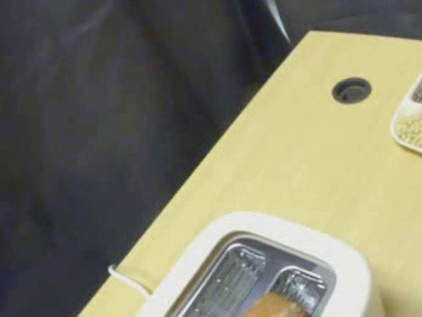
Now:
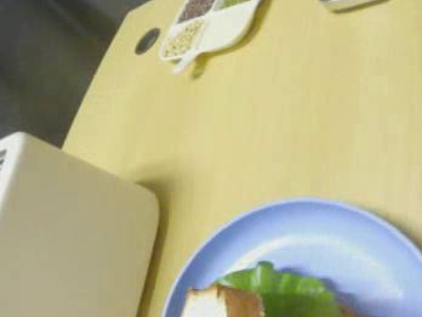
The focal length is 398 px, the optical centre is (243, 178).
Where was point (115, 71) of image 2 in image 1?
[301, 107]
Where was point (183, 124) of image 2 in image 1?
[419, 238]
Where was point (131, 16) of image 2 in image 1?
[315, 39]
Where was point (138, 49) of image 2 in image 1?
[337, 94]
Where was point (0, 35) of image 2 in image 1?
out of view
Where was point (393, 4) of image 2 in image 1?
out of view
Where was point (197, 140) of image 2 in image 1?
out of view
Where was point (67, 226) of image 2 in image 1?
out of view
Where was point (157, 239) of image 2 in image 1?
out of view
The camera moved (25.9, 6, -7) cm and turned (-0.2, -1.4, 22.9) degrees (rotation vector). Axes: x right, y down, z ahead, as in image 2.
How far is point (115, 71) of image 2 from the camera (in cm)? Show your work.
Same point in image 1: (301, 107)
Lens distortion: too large to triangulate
Depth ≈ 63.8 cm
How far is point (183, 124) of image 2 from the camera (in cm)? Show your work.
Same point in image 1: (419, 238)
Lens distortion: too large to triangulate
Depth ≈ 42.8 cm
